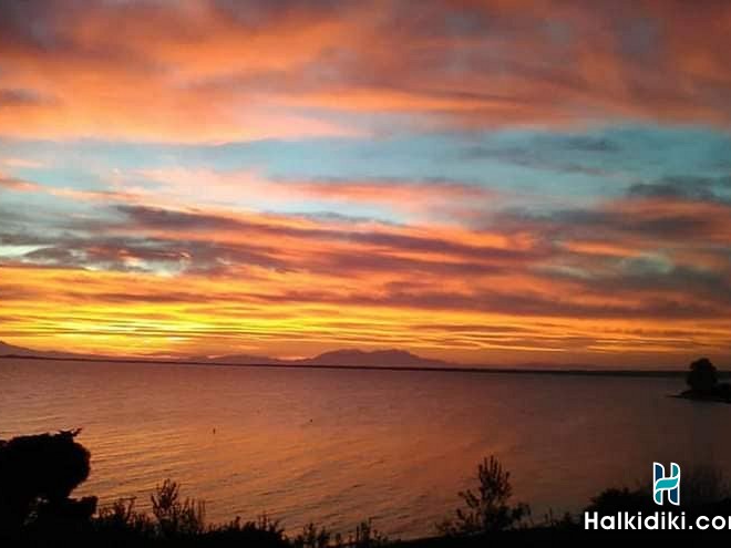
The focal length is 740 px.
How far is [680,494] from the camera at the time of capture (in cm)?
3796

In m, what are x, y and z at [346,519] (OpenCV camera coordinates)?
(-1.14, 14.44, 43.27)

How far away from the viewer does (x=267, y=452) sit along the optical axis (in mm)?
75553

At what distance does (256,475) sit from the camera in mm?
59867

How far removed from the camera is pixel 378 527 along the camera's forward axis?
41587 millimetres

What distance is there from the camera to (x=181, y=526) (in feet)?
80.4

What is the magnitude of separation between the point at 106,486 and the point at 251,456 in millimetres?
21830

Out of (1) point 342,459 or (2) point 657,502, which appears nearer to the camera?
(2) point 657,502

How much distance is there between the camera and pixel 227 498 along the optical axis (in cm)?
5043

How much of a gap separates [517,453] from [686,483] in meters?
32.1

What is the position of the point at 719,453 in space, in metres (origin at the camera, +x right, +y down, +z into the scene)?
(35.35, 17.96, 73.74)

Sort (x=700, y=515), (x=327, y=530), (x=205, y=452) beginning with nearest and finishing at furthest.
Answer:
(x=700, y=515)
(x=327, y=530)
(x=205, y=452)

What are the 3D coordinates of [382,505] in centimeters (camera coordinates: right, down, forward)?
(111, 1500, 4774)

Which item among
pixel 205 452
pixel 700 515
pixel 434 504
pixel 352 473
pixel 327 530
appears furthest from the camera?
pixel 205 452

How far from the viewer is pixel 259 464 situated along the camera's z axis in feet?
218

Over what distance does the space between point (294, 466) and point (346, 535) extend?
86.7 feet

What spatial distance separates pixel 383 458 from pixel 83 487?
2847 centimetres

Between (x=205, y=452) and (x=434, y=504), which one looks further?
(x=205, y=452)

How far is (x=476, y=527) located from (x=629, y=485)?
3009 centimetres

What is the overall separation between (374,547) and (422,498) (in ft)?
85.0

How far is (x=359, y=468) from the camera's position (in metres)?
63.4

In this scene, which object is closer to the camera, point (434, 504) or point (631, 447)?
point (434, 504)

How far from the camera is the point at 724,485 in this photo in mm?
51180
